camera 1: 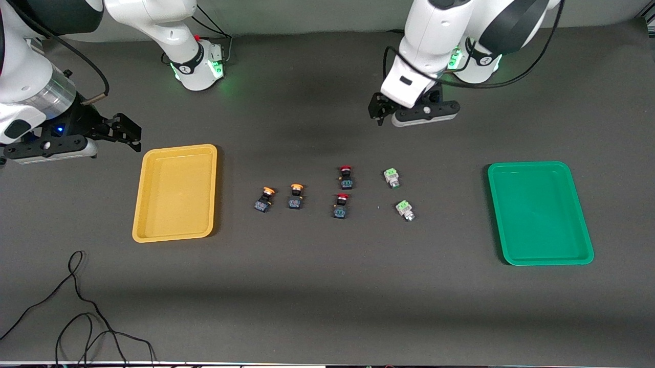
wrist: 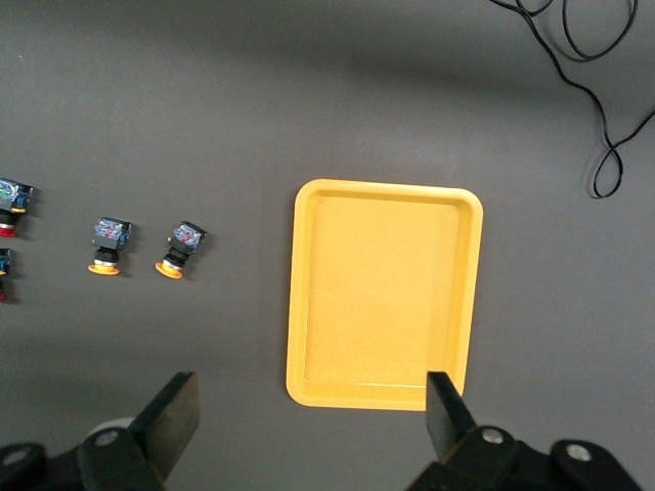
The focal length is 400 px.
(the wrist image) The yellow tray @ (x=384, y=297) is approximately 0.266 metres in width.
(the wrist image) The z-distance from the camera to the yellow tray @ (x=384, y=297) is 0.596 metres.
